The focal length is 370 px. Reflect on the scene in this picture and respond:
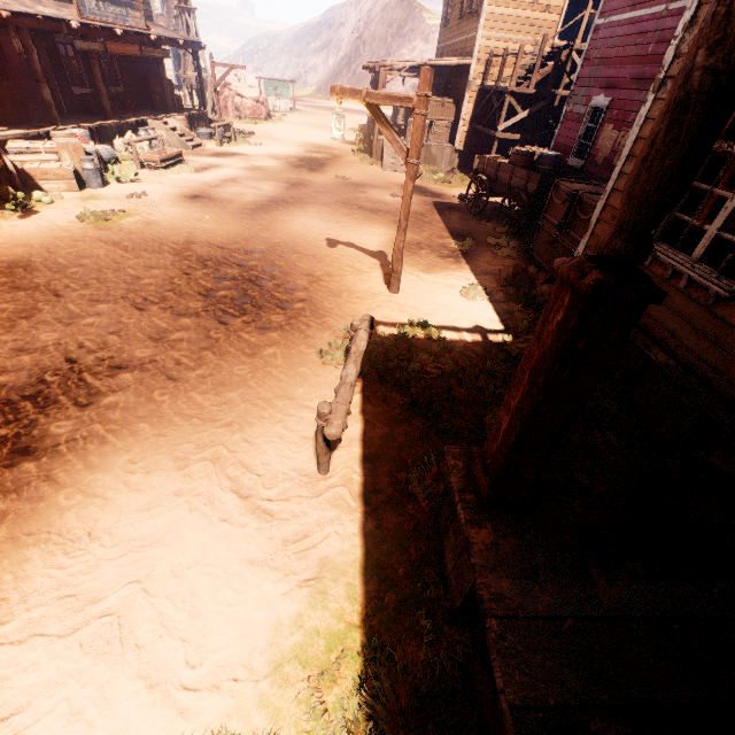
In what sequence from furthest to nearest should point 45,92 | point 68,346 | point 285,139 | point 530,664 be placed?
1. point 285,139
2. point 45,92
3. point 68,346
4. point 530,664

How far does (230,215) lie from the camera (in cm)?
981

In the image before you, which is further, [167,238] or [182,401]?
[167,238]

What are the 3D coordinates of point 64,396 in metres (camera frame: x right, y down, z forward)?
(-3.53, 0.34, 4.29)

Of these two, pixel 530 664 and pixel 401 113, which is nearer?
pixel 530 664

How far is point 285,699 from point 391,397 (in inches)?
121

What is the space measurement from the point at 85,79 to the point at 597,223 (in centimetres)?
1939

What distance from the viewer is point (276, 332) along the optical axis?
5.72 m

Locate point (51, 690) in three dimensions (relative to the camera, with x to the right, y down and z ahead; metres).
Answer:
(-2.02, 2.07, 2.35)

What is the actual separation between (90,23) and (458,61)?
13.5m

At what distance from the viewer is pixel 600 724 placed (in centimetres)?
171

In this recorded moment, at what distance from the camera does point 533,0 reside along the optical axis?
14.4 meters

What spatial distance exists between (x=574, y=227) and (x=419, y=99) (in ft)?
14.6

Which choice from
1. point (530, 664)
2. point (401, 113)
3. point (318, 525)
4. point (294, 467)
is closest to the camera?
point (530, 664)

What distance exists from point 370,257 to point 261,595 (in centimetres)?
705

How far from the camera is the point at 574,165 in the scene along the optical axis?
11133mm

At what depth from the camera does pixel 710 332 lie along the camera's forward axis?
3.84 meters

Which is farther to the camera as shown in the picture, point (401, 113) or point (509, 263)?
point (401, 113)

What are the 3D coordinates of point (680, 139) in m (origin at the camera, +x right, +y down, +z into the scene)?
(1.08, -0.79, 1.27)

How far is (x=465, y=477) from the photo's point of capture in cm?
272

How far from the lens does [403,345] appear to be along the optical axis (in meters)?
5.76

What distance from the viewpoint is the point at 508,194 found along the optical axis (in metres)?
10.5

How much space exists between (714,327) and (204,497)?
17.7 ft
